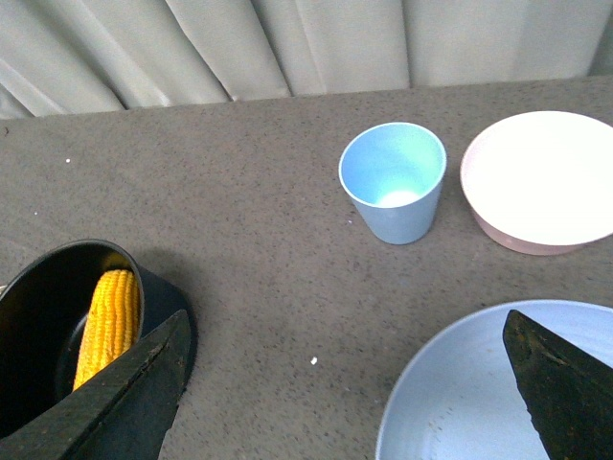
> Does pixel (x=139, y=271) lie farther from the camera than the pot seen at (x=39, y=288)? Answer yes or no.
No.
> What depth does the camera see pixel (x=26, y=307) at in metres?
0.352 m.
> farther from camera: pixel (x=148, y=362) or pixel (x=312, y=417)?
Pixel (x=312, y=417).
